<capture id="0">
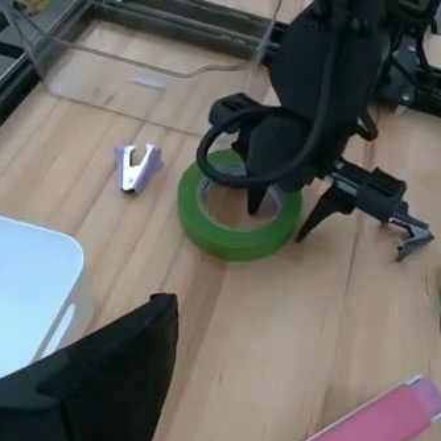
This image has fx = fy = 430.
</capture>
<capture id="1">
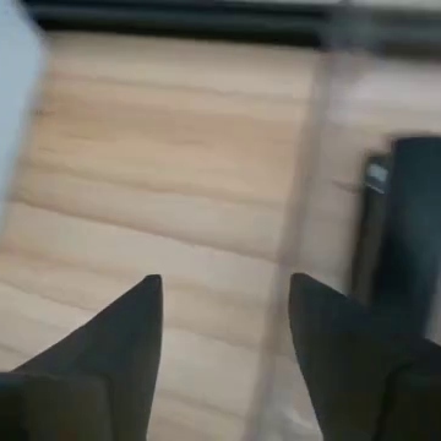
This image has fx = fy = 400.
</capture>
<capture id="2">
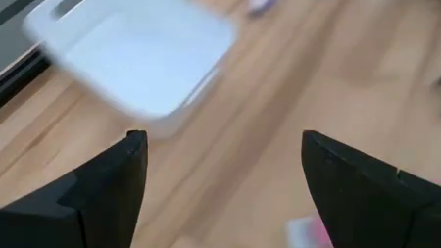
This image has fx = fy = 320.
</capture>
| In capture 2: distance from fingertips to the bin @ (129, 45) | 33 centimetres |
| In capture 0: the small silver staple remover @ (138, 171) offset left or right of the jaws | left 15 centimetres |
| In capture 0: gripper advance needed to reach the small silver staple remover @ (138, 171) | 33 centimetres |
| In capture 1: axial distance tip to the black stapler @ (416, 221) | 6 centimetres |
